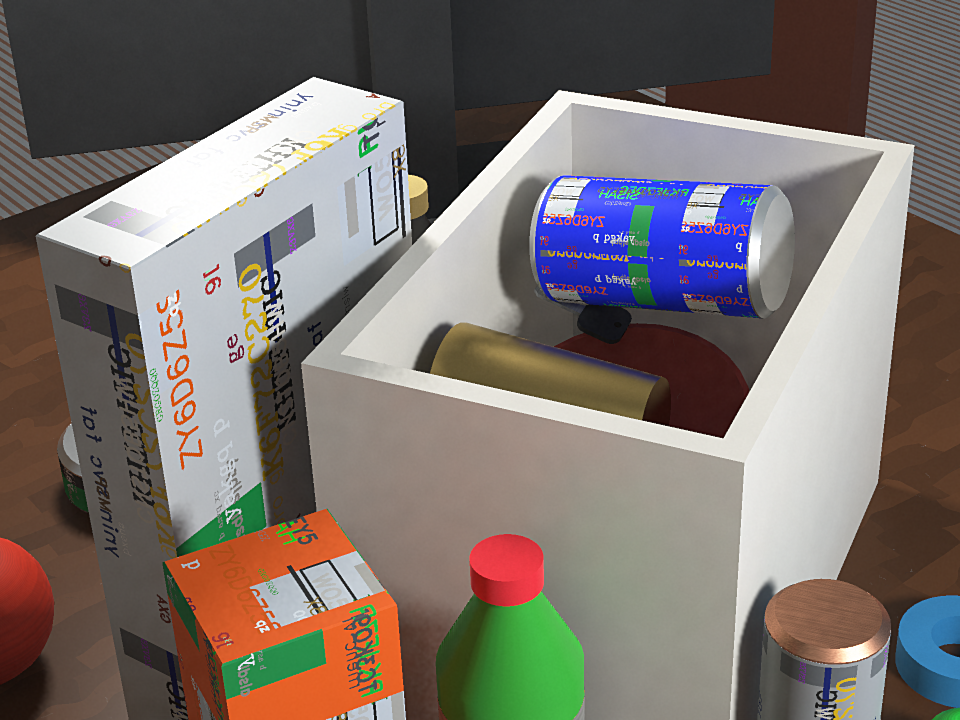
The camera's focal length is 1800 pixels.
Prompt: Compute the depth of the bottle at (509,643) in camera coordinates. Write numbers in words.
Response: Seventy-three centimetres

Prompt: How far back from the lens is the key at (596,319)? Write numbers in words.
Response: Ninety-five centimetres

Prompt: Judging from the image, how far is the bottle at (509,643) from the key at (596,319)? Write numbers in words.
Response: Twenty-six centimetres

Prompt: Next, the distance between the spot at pixel (128,673) and the box at (214,340). Write numbers in words.
Response: Twenty centimetres

Prompt: At what distance from the camera does the monitor at (369,45) appear? Write numbers in words.
Response: One hundred twenty-seven centimetres

